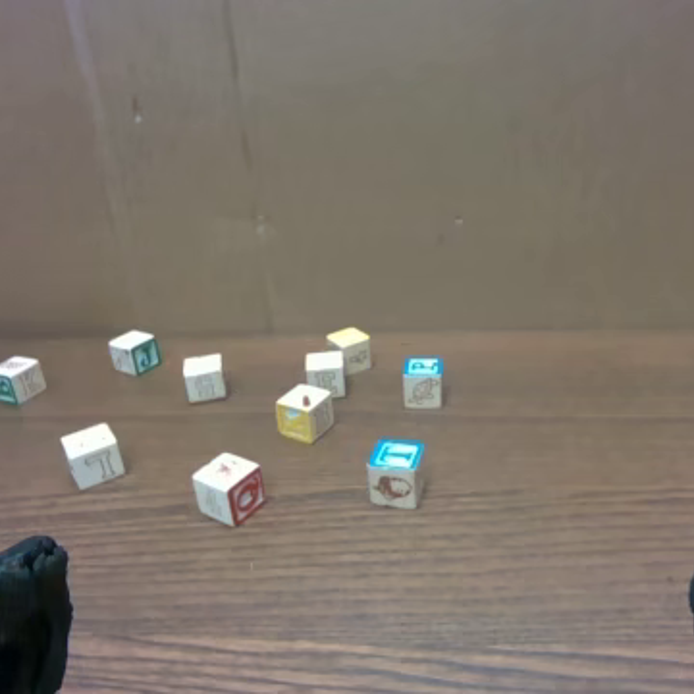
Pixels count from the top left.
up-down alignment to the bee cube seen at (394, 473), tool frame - 16.0 cm down
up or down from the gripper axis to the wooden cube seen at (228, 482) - down
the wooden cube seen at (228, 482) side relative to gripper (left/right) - left
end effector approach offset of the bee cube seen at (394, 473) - 24.5 cm
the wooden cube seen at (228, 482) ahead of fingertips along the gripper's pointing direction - 23.6 cm
